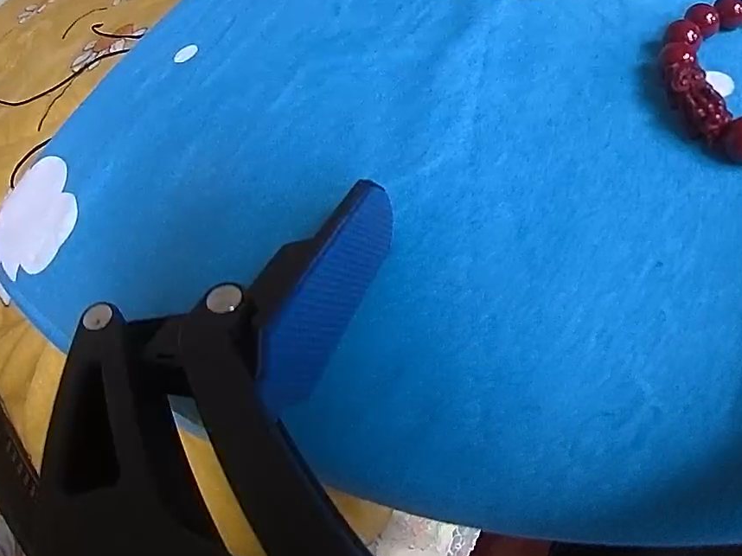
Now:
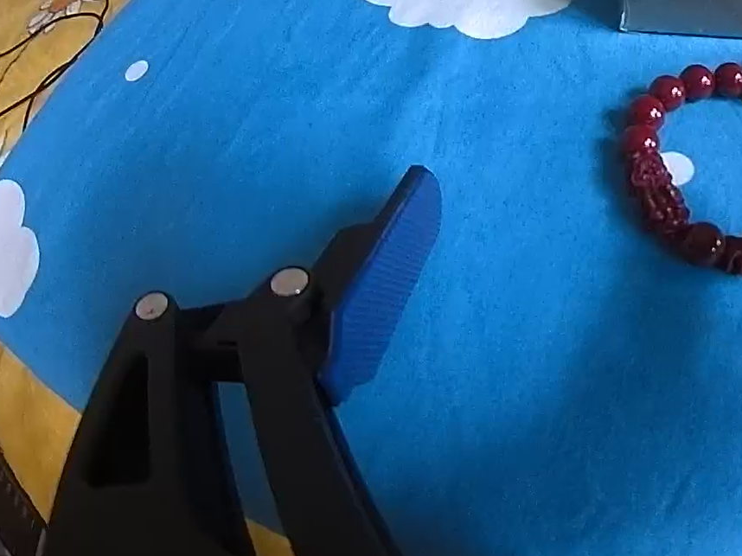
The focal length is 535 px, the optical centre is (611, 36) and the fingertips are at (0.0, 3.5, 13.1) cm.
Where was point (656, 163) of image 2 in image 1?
[695, 70]
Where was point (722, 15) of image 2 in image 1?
out of view
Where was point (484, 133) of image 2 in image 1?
[527, 69]
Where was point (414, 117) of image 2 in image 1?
[459, 60]
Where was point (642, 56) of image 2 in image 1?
out of view
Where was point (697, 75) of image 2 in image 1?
[730, 3]
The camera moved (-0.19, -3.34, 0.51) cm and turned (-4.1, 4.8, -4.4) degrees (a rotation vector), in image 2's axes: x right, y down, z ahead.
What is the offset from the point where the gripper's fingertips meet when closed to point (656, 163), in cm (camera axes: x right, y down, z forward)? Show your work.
Match in image 1: (695, 70)
Lens distortion: small
Corrected for the turn = (695, 70) rotated by (4.1, -4.8, 4.4) degrees = (648, 36)
Disparity in y = 36 - 163 = -127 px
Pixels from centre = 36 - 36 = 0 px
Depth = (focal length * move down - pixels from centre * move ahead) / disparity = (535 * (-3.34) - 0 * 0.51) / (-127) = (-1786.9 - 0) / (-127) = -1786.9 / (-127) = 14.1 cm
Right of the camera = (x - centre x) * depth / focal length = (656 - 611) * 14.1 / 535 = 1.2 cm
Down from the camera = (y - centre y) * depth / focal length = (163 - 36) * 14.1 / 535 = 3.3 cm
Offset = (right, down, depth) - fingertips = (1.2, 3.3, 14.1) - (0.0, 3.5, 13.1) = (1.2, -0.2, 1.0) cm
If I closed now, would that point be between the fingertips? maybe
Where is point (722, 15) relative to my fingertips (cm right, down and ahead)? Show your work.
Match in image 1: out of view, so can't triangulate
Estimated depth ~ 19.4 cm
Right of the camera = (x - centre x) * depth / focal length = (722 - 611) * 19.4 / 535 = 4.0 cm
Down from the camera = (y - centre y) * depth / focal length = (15 - 36) * 19.4 / 535 = -0.8 cm
Offset = (right, down, depth) - fingertips = (4.0, -0.8, 19.4) - (0.0, 3.5, 13.1) = (4.0, -4.3, 6.3) cm
If I closed now, would that point be between the fingertips? no
